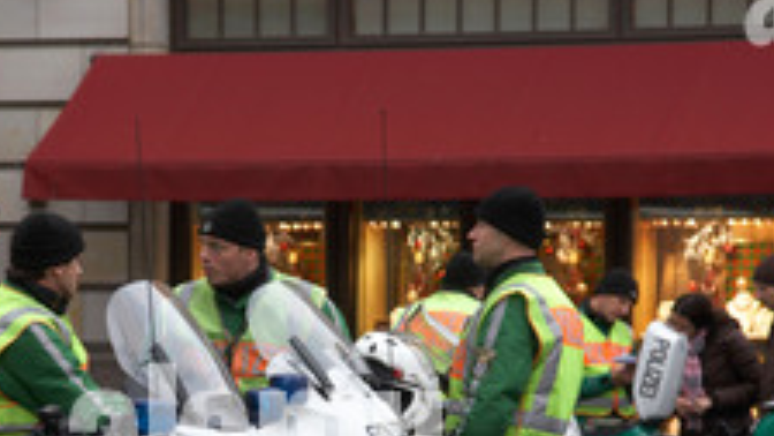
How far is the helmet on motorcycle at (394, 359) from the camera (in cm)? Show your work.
Endpoints: (356, 339), (439, 383)
True span ~ 30.0 cm
Apparent span = sqrt((439 - 356)**2 + (383 - 339)**2) = 94 px
Focal length ~ 2560 px
Depth = focal length * true span / apparent span = 2560 * 30.0 / 94 = 817.0 cm
